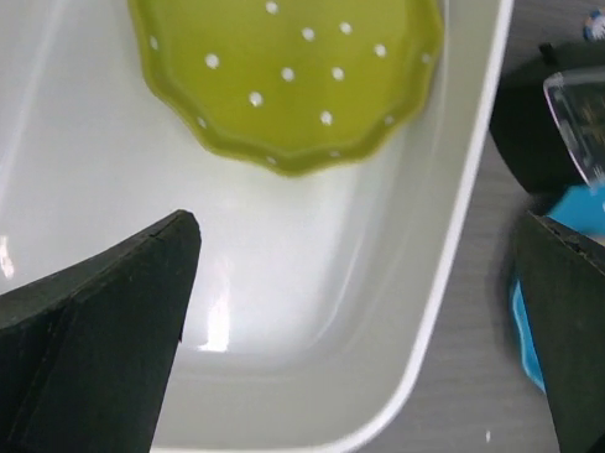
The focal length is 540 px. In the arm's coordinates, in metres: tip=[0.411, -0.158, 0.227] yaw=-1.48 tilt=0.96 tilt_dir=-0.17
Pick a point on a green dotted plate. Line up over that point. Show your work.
Green dotted plate: pixel (286, 14)
Going straight down, the gripper lands at: (255, 200)
Offset right in the image ≈ 0.016 m
Offset up in the image ≈ 0.119 m
Image right, in the arm's axes = (cos(yaw), sin(yaw)) = (cos(-1.48), sin(-1.48)) = (0.091, -0.996)
Image up, in the arm's axes = (-sin(yaw), cos(yaw)) = (0.996, 0.091)
Move = offset right · image right + offset up · image up = 0.016 · (0.091, -0.996) + 0.119 · (0.996, 0.091) = (0.120, -0.005) m
Target = tip + move = (0.411, -0.158) + (0.120, -0.005) = (0.531, -0.163) m
Length of the move = √(0.120² + (-0.005)²) = 0.120 m
Lined up before moving (within 0.02 m)? 0.120 ≥ 0.02, so no
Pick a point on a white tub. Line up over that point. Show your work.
White tub: pixel (24, 105)
Going straight down, the gripper lands at: (255, 200)
Offset right in the image ≈ -0.132 m
Offset up in the image ≈ 0.054 m
Image right, in the arm's axes = (cos(yaw), sin(yaw)) = (cos(-1.48), sin(-1.48)) = (0.091, -0.996)
Image up, in the arm's axes = (-sin(yaw), cos(yaw)) = (0.996, 0.091)
Move = offset right · image right + offset up · image up = -0.132 · (0.091, -0.996) + 0.054 · (0.996, 0.091) = (0.042, 0.136) m
Target = tip + move = (0.411, -0.158) + (0.042, 0.136) = (0.453, -0.022) m
Length of the move = √(0.042² + 0.136²) = 0.142 m
Lined up before moving (within 0.02 m)? 0.142 ≥ 0.02, so no
